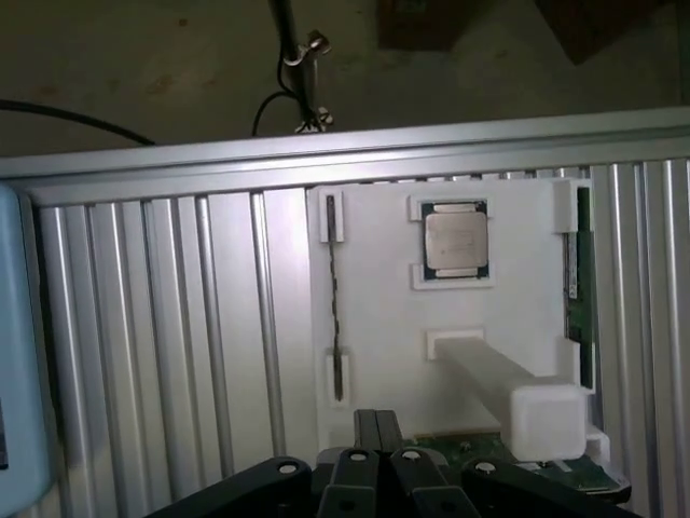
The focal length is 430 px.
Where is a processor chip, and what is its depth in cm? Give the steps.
Position in the image: (456, 227)
Opposite edges: (454, 203), (456, 278)
Size in the image = sqrt((456 - 454)**2 + (278 - 203)**2) = 75 px
True size ~ 5.1 cm
Depth = focal length * true size / size in the image = 430 * 5.1 / 75 = 29.2 cm
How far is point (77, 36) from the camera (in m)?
1.154
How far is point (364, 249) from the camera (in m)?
0.299
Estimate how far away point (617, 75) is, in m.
1.170
